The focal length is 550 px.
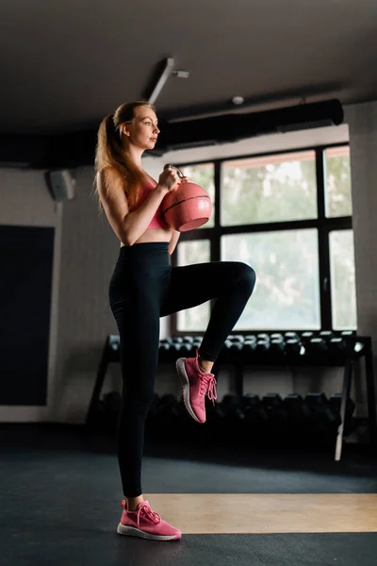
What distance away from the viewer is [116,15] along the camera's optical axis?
3639 mm

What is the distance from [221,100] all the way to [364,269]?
75.9 inches

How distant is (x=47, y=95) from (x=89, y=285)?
1.86 metres

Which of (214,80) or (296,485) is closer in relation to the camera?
(296,485)

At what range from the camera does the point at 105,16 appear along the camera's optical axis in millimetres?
3652

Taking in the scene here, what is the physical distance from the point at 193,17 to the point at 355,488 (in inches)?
120

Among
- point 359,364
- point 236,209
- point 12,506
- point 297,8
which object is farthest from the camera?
point 236,209

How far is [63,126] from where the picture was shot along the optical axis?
5.46m

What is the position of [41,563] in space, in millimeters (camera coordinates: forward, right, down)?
(1486, -398, 761)

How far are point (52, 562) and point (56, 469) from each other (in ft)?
5.60

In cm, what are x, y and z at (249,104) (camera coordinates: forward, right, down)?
(492, 55, -160)

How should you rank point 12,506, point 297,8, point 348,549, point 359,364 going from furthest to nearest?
point 359,364, point 297,8, point 12,506, point 348,549

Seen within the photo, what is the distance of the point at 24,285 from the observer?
5.68 metres

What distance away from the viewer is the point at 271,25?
374cm

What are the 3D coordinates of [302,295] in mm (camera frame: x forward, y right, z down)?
(5152, 1068, 120)

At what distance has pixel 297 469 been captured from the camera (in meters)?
3.26

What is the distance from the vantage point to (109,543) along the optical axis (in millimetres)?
1697

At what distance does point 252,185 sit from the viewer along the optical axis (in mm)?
5543

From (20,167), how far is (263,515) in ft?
14.7

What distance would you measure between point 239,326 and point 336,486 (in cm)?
274

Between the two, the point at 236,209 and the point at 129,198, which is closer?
the point at 129,198

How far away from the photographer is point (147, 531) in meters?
1.74

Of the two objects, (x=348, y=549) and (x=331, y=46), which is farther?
(x=331, y=46)
